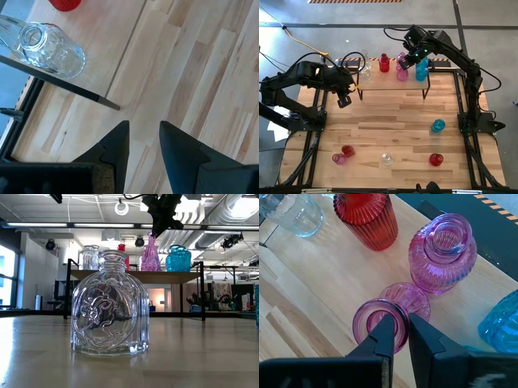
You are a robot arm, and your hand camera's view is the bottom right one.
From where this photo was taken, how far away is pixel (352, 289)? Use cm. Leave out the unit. 26.1
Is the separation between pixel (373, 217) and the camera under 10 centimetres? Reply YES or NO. NO.
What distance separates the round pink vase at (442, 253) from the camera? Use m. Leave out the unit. 0.144
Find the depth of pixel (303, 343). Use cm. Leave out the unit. 42.4
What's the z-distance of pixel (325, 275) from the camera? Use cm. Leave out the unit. 27.1
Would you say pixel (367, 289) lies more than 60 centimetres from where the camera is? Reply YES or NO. NO.
